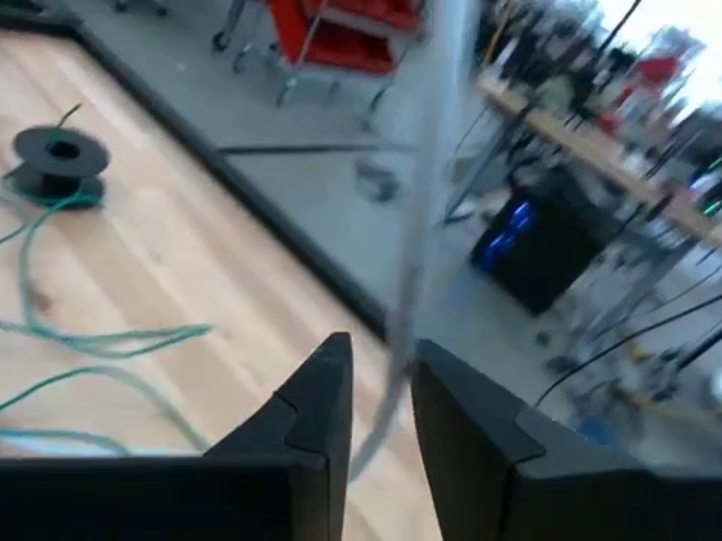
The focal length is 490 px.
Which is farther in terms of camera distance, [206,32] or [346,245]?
[206,32]

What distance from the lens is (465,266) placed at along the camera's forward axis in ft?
8.14

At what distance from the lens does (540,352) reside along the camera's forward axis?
215.5 cm

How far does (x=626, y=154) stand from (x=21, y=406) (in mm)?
2465

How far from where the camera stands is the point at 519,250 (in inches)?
94.31

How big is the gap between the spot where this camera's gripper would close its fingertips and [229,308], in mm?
293

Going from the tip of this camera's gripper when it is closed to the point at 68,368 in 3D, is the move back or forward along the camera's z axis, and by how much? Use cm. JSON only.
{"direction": "forward", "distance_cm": 16.8}

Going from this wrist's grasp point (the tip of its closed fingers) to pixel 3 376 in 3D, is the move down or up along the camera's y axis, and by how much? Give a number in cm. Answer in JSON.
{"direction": "down", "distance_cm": 3.9}

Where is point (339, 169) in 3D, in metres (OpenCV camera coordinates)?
(-0.121, -0.554, 2.658)

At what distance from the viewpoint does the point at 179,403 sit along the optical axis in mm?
297

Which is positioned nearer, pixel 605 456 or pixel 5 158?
pixel 605 456

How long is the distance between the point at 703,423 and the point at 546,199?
1.28 m

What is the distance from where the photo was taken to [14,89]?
1.524 ft

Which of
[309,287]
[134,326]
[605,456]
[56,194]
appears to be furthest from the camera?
[309,287]

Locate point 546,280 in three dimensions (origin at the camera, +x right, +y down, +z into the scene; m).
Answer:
(0.884, 0.047, 2.358)

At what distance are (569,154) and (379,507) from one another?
7.649ft

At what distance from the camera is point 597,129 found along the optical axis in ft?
7.35

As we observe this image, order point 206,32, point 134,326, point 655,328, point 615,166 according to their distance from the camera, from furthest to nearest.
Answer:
point 206,32 > point 655,328 > point 615,166 > point 134,326

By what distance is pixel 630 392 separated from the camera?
223.3cm

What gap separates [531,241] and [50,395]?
232.3 centimetres

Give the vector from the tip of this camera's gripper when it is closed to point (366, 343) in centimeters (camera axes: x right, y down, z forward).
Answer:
(-0.1, 4.5, 31.9)

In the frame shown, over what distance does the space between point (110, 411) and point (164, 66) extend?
280.4cm

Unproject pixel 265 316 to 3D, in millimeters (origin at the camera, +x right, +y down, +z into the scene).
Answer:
(-78, 38, 394)

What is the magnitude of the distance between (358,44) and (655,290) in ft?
7.79

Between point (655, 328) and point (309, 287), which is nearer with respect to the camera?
point (309, 287)

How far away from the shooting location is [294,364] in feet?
1.21

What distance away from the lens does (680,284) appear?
2.94 meters
